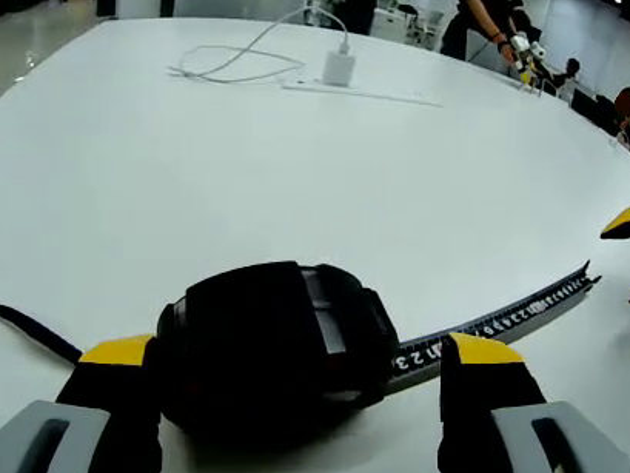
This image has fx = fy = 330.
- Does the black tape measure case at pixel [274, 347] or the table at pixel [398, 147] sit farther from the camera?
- The table sits farther back.
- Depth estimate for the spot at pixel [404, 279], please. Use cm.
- Somewhere near 22.1 centimetres.
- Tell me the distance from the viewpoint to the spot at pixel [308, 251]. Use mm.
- Estimated at 223 millimetres.
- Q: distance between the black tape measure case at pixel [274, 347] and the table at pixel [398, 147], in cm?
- It comes to 33.7 centimetres.
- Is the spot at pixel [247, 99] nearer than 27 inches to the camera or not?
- yes
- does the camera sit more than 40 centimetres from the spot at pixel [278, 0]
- yes
